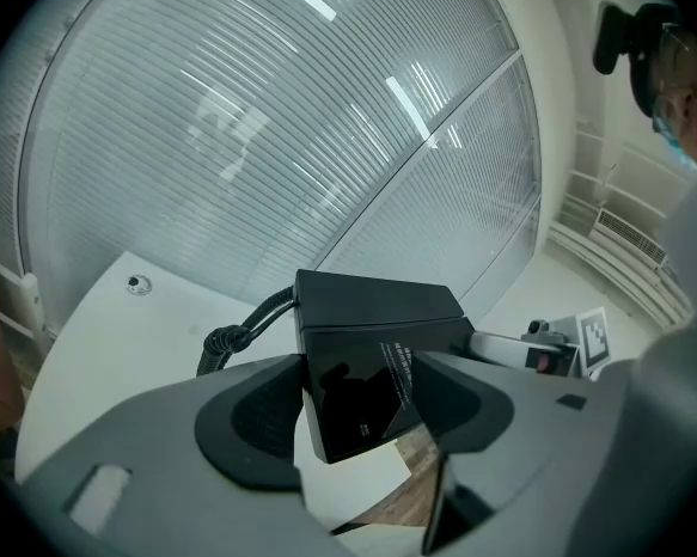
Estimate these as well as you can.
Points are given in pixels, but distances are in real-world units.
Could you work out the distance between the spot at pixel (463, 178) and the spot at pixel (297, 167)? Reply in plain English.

Looks like 25.6 inches.

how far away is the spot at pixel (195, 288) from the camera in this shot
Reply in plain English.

The spot at pixel (195, 288) sits about 16.4 inches away.

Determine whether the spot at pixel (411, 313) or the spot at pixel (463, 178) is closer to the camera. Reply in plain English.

It's the spot at pixel (411, 313).

